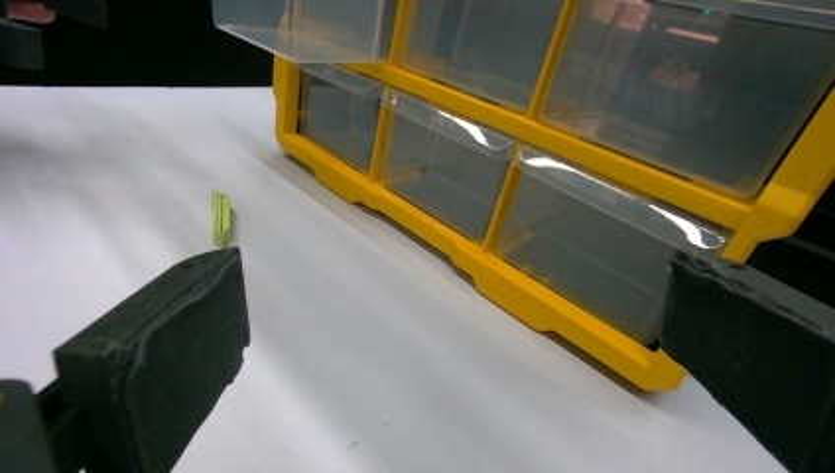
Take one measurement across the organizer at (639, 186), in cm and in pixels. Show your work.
True size ~ 31.4 cm
Edge pixels: (337, 195), (820, 195)
Size in pixels = 820 - 337 = 483 px
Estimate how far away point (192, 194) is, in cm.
33.9
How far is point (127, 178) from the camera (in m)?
0.337
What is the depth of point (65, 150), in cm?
35.5
